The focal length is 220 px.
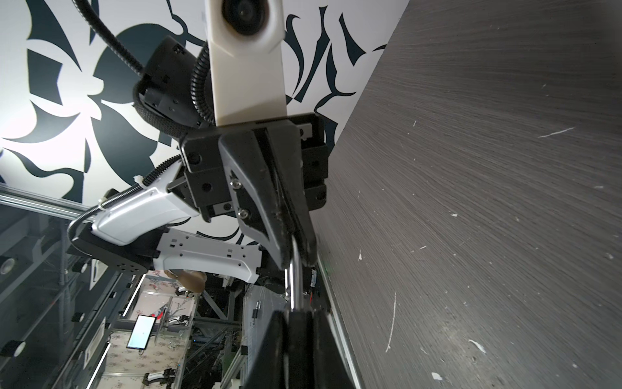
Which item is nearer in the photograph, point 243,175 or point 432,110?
point 243,175

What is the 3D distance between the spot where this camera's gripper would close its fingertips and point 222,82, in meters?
0.12

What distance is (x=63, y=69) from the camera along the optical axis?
50.5 cm

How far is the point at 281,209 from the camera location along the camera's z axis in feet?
0.34

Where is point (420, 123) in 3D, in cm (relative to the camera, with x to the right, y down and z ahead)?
(21.2, -11.6, 37.1)

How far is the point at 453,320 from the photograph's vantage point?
0.813ft

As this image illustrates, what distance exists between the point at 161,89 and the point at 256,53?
10.6 cm

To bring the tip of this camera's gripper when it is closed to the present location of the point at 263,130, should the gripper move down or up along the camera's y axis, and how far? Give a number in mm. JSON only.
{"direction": "up", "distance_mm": 87}

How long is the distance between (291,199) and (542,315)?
9.87 inches

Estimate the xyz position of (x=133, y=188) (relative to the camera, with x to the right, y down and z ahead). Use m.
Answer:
(-0.233, -0.012, 0.311)

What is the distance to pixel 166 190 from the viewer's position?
28.1cm

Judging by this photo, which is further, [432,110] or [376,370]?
[432,110]

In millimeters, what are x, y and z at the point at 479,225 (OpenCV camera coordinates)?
(211, 31, 250)

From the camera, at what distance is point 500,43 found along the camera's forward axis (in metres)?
0.29

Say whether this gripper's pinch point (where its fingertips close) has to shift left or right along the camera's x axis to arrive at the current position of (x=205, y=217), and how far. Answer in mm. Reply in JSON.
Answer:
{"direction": "left", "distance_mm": 69}

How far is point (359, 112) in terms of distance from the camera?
0.57 m

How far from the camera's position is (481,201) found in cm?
25.6

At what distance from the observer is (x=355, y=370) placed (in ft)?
1.14

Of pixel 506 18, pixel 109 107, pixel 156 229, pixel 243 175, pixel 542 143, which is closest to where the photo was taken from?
pixel 243 175

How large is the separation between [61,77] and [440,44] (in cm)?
81.6

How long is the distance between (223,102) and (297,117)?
53 mm

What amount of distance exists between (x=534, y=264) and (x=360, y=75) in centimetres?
57.7

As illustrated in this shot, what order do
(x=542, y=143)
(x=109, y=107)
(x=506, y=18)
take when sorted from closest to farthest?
1. (x=542, y=143)
2. (x=506, y=18)
3. (x=109, y=107)

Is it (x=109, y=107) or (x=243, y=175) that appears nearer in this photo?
(x=243, y=175)

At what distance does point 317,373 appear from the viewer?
6.1 centimetres

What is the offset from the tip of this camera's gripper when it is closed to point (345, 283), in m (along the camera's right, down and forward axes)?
(0.097, 0.111, 0.335)

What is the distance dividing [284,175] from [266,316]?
71.6 centimetres
